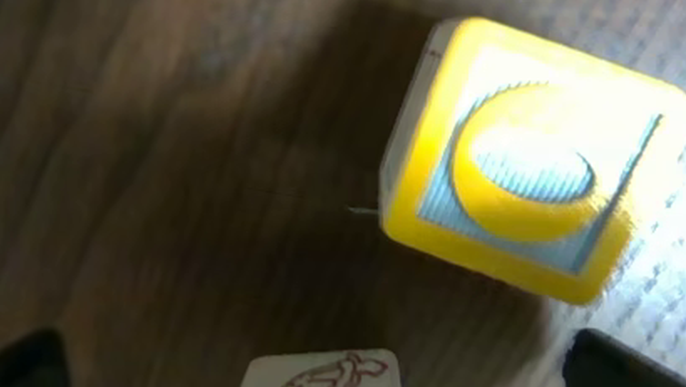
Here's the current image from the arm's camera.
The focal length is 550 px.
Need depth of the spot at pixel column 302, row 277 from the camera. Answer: approx. 11 centimetres
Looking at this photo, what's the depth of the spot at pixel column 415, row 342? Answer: approx. 11 centimetres
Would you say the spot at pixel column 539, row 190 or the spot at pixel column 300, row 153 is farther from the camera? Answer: the spot at pixel column 300, row 153
